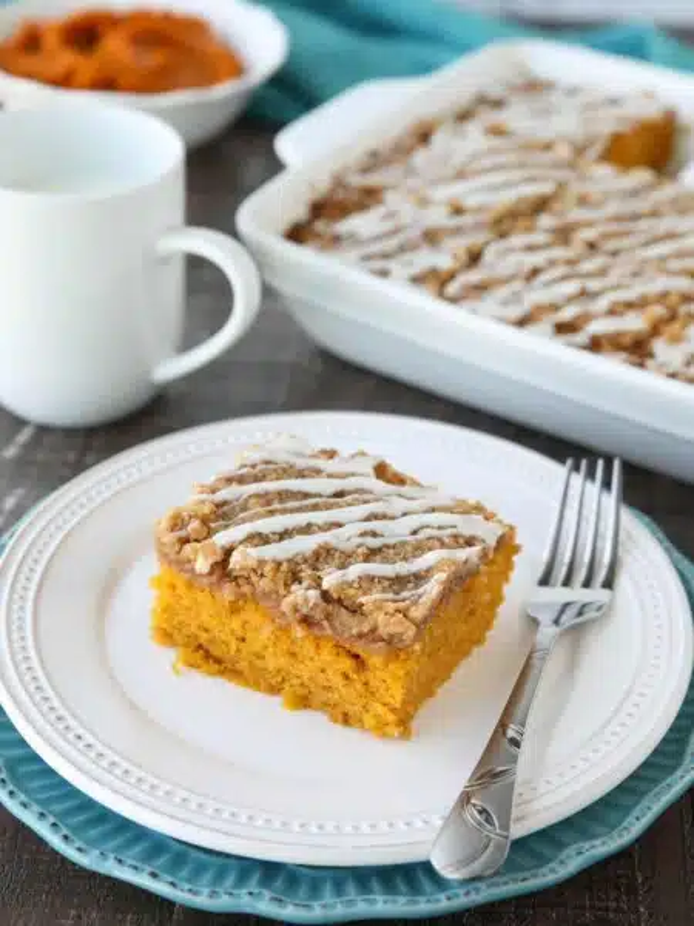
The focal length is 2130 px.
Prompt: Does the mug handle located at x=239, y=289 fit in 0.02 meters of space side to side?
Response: No.

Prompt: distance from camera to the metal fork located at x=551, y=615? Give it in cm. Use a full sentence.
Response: The metal fork located at x=551, y=615 sits 76.2 centimeters from the camera.

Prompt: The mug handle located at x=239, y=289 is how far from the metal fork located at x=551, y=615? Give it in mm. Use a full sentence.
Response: The real-world distance between the metal fork located at x=551, y=615 and the mug handle located at x=239, y=289 is approximately 215 millimeters.

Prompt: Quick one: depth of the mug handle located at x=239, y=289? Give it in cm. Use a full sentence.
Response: From the viewpoint of this photo, the mug handle located at x=239, y=289 is 89.0 centimeters away.

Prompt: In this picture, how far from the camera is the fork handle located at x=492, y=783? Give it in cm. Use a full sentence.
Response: Relative to the camera, the fork handle located at x=492, y=783 sits at a depth of 67.3 centimeters.

